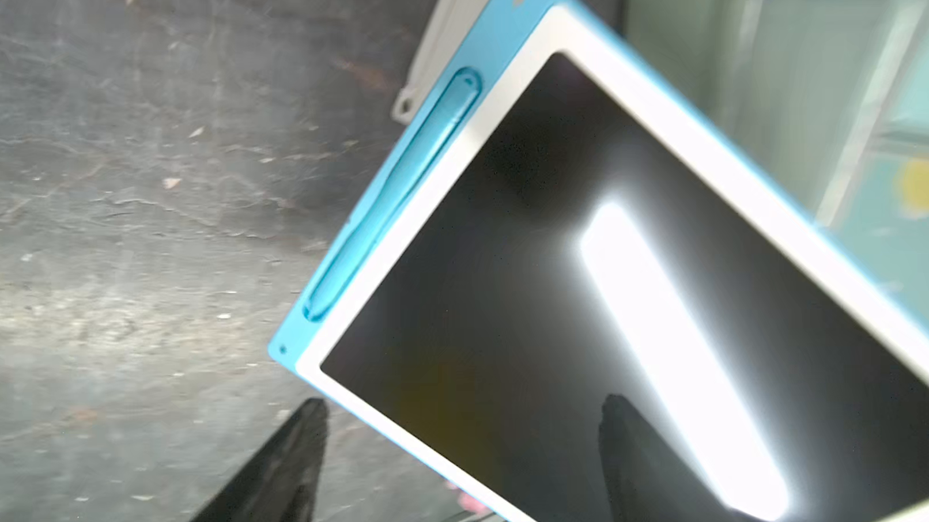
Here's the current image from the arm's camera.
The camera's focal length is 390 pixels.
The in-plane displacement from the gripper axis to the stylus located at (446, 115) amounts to 0.1 inches left and 2.3 inches up.
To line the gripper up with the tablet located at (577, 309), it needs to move 1.7 inches right.
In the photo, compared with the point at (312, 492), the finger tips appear higher.
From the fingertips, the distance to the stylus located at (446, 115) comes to 3.1 inches.
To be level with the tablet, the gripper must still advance 1.8 inches.
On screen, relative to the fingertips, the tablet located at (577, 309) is higher.
